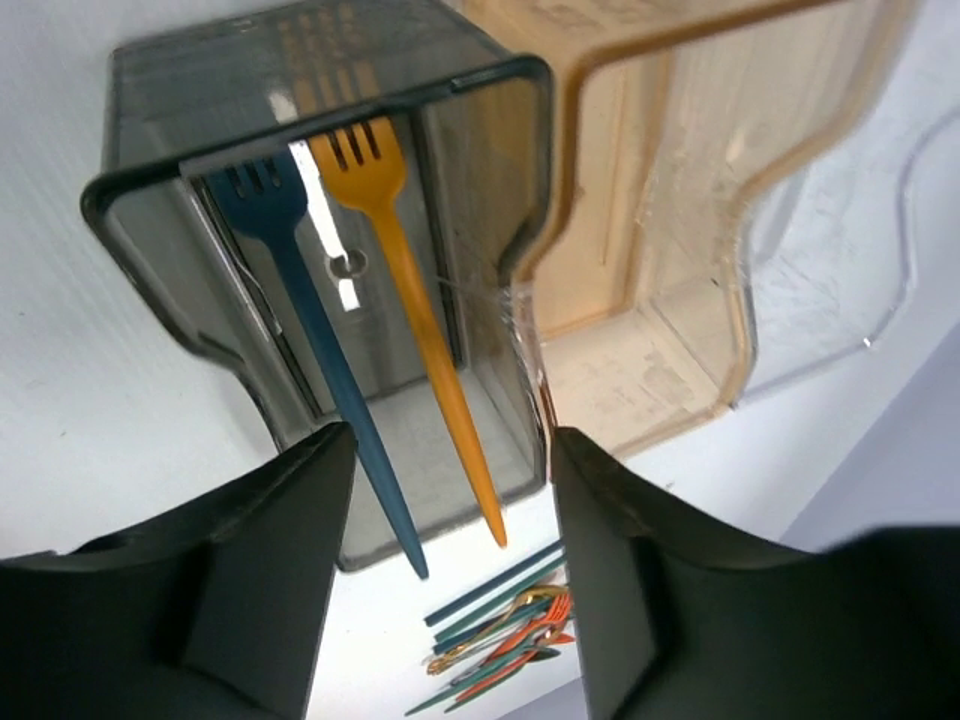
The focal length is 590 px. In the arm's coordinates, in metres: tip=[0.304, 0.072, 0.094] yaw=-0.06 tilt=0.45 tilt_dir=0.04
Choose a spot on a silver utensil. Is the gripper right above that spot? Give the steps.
Silver utensil: pixel (324, 225)
Spot straight below the gripper: (362, 271)
Offset right in the image ≈ -0.008 m
Offset up in the image ≈ 0.021 m
Image right, in the arm's axes = (cos(yaw), sin(yaw)) = (cos(-0.06), sin(-0.06)) = (0.998, -0.060)
Image up, in the arm's axes = (-sin(yaw), cos(yaw)) = (0.060, 0.998)
Move = offset right × image right + offset up × image up = -0.008 × (0.998, -0.060) + 0.021 × (0.060, 0.998) = (-0.007, 0.021) m
Goal = tip + move = (0.304, 0.072) + (-0.007, 0.021) = (0.297, 0.093) m
Distance to move = √((-0.007)² + 0.021²) = 0.022 m
Lined up (within 0.02 m)? 0.022 ≥ 0.02, so no
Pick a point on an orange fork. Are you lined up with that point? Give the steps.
Orange fork: pixel (413, 300)
Spot straight below the gripper: (362, 271)
Offset right in the image ≈ 0.006 m
Offset up in the image ≈ 0.010 m, ignoring height (the point only appears below the landing spot because of the viewpoint)
Image right, in the arm's axes = (cos(yaw), sin(yaw)) = (cos(-0.06), sin(-0.06)) = (0.998, -0.060)
Image up, in the arm's axes = (-sin(yaw), cos(yaw)) = (0.060, 0.998)
Move = offset right × image right + offset up × image up = 0.006 × (0.998, -0.060) + 0.010 × (0.060, 0.998) = (0.007, 0.010) m
Goal = tip + move = (0.304, 0.072) + (0.007, 0.010) = (0.311, 0.082) m
Distance to move = √(0.007² + 0.010²) = 0.012 m
Lined up (within 0.02 m)? 0.012 < 0.02, so yes
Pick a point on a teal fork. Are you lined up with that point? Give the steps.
Teal fork: pixel (308, 300)
Spot straight below the gripper: (362, 271)
Offset right in the image ≈ -0.021 m
Offset up in the image ≈ 0.017 m, ignoring height (the point only appears below the landing spot because of the viewpoint)
Image right, in the arm's axes = (cos(yaw), sin(yaw)) = (cos(-0.06), sin(-0.06)) = (0.998, -0.060)
Image up, in the arm's axes = (-sin(yaw), cos(yaw)) = (0.060, 0.998)
Move = offset right × image right + offset up × image up = -0.021 × (0.998, -0.060) + 0.017 × (0.060, 0.998) = (-0.020, 0.018) m
Goal = tip + move = (0.304, 0.072) + (-0.020, 0.018) = (0.284, 0.090) m
Distance to move = √((-0.020)² + 0.018²) = 0.027 m
Lined up (within 0.02 m)? 0.027 ≥ 0.02, so no
